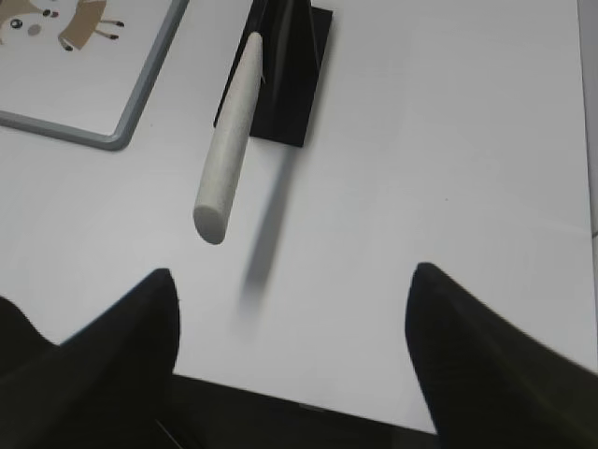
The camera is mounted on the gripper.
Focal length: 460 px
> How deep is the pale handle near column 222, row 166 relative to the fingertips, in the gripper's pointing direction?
Around 135 mm
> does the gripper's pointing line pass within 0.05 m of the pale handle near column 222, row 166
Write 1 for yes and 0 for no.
1
